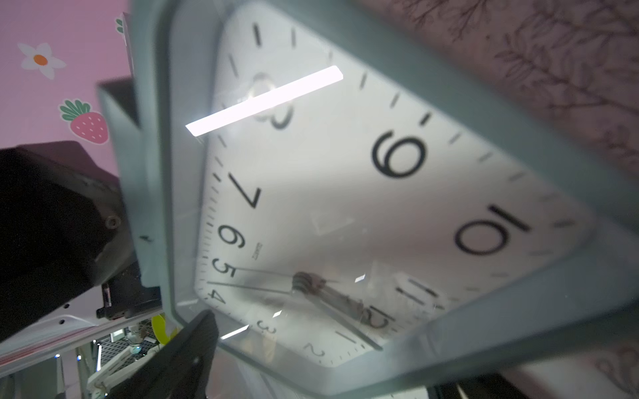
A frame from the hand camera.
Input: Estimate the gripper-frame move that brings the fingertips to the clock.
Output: Roughly 1.3 centimetres to the left, 7.6 centimetres up and 0.0 centimetres back.
